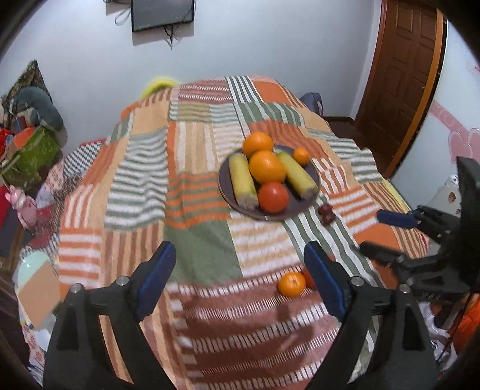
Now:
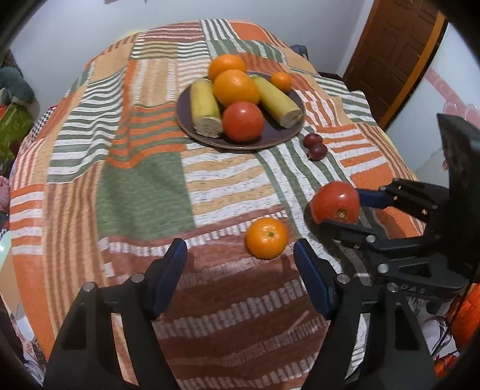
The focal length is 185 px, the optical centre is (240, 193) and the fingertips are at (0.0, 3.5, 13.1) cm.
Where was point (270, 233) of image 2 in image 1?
[294, 280]
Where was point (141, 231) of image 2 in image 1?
[201, 278]
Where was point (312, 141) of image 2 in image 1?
[324, 210]
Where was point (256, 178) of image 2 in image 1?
[283, 242]
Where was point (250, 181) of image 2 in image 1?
[278, 244]
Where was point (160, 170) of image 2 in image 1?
[213, 235]
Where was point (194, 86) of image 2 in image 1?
[233, 162]
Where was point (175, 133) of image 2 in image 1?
[220, 203]
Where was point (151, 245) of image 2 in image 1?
[209, 288]
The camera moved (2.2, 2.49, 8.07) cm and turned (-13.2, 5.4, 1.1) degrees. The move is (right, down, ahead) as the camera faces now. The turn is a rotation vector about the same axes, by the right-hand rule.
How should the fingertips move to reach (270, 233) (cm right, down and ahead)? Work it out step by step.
Same point in image 1: (294, 280)
Lens distortion: too large to triangulate
Depth by eye ~ 14.1 cm
Right of the camera = (x - centre x) * depth / focal length = (270 - 240) * 14.1 / 185 = 2.3 cm
Down from the camera = (y - centre y) * depth / focal length = (233 - 193) * 14.1 / 185 = 3.0 cm
Offset = (right, down, depth) - fingertips = (2.3, 3.0, 14.1) - (0.0, 3.5, 13.1) = (2.3, -0.5, 1.0) cm
Between the fingers? maybe
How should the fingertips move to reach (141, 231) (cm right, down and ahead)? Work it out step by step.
Same point in image 1: (201, 278)
Lens distortion: too large to triangulate
Depth by eye ~ 15.2 cm
Right of the camera ~ -9.3 cm
Down from the camera ~ 3.5 cm
Offset = (right, down, depth) - fingertips = (-9.3, 3.5, 15.2) - (0.0, 3.5, 13.1) = (-9.3, 0.0, 2.1) cm
Between the fingers? no
